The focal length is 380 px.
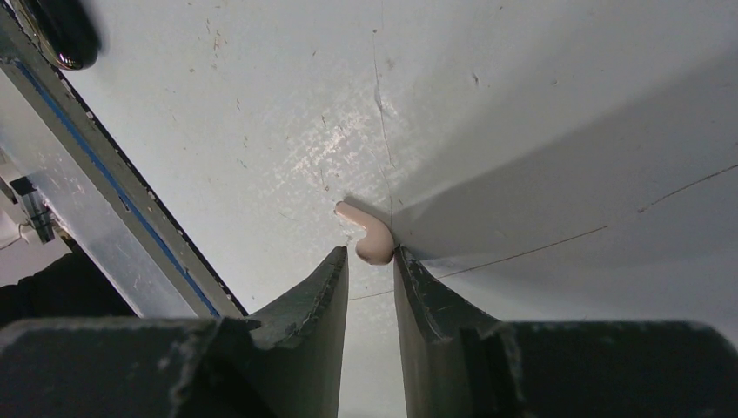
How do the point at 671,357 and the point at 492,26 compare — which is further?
the point at 492,26

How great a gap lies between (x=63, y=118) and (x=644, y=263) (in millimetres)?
423

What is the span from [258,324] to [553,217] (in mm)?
82

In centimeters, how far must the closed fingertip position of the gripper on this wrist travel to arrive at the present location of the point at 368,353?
9.4

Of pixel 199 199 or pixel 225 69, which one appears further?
pixel 199 199

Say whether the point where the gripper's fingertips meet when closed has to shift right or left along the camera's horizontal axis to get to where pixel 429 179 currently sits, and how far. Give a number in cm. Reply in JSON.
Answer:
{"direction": "right", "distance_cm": 1.9}

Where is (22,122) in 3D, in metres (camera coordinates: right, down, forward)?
(-0.411, -0.104, 0.435)

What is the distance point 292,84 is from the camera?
0.139 metres

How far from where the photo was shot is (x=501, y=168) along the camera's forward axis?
106 mm

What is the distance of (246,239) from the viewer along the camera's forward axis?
0.235 meters

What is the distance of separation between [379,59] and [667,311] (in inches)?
4.16

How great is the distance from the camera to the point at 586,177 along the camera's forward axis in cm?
9.3

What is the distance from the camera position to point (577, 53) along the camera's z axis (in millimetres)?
81

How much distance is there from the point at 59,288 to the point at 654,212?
3.701ft

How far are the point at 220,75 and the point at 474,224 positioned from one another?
12.5 cm

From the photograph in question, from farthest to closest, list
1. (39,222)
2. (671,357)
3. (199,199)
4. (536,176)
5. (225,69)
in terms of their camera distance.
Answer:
(39,222) > (199,199) > (225,69) > (536,176) > (671,357)

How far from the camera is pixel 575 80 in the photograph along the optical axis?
0.084 meters

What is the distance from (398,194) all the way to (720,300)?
9.2 centimetres

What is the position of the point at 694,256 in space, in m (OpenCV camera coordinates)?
(0.076, 0.011, 0.088)

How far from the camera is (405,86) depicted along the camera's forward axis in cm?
11.1

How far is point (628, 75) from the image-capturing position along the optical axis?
0.254ft

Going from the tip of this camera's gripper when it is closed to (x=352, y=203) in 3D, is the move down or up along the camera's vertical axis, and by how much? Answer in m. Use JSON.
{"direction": "up", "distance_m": 0.020}

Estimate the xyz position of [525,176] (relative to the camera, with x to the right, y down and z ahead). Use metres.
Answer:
(0.042, -0.009, 0.103)

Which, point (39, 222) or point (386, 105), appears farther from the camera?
point (39, 222)

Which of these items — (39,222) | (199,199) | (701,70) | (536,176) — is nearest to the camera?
(701,70)

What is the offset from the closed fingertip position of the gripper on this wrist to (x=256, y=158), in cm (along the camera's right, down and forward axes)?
(-5.5, -4.2, 3.0)

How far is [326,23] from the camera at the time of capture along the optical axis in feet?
0.380
